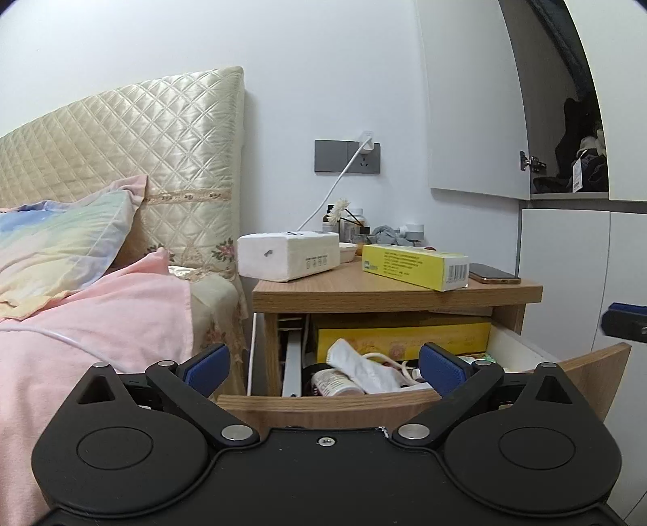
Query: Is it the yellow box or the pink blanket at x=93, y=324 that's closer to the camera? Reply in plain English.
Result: In the comparison between the yellow box and the pink blanket, the closer to the camera is the pink blanket.
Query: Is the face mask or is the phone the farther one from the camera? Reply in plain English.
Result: Looking at the face mask and the phone, the one further back is the phone.
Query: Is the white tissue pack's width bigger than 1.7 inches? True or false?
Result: True.
